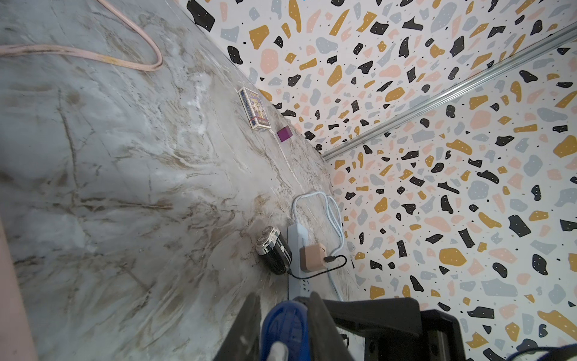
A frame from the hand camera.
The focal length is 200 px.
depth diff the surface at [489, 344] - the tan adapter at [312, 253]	7 inches
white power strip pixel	[294, 231]
